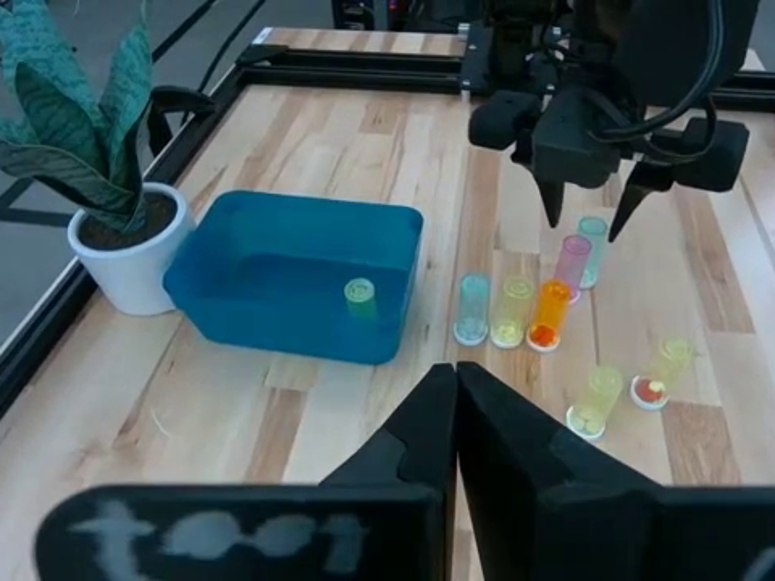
**Question:** Suppose a sheet of paper hides the photo's left half. Would most of the green plant be hidden?
**Answer:** Yes.

**Question:** If this image were spun half a turn, would the gripper appear left of the green plant?
**Answer:** Yes.

